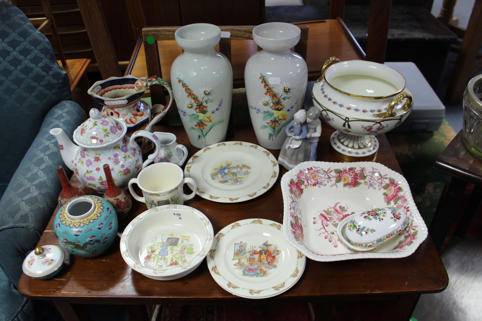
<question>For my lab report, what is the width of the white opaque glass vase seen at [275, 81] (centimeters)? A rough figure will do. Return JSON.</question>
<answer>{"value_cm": 13}</answer>
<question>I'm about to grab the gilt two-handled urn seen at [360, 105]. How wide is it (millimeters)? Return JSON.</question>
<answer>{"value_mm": 203}</answer>
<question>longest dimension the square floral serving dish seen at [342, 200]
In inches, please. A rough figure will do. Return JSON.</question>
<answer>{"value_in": 10}</answer>
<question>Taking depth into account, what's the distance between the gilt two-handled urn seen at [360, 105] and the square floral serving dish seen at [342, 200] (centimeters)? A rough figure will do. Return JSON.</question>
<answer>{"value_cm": 19}</answer>
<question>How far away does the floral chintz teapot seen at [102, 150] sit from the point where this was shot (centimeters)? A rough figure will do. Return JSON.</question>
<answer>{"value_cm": 78}</answer>
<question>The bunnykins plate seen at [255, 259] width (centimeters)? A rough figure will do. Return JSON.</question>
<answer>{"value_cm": 17}</answer>
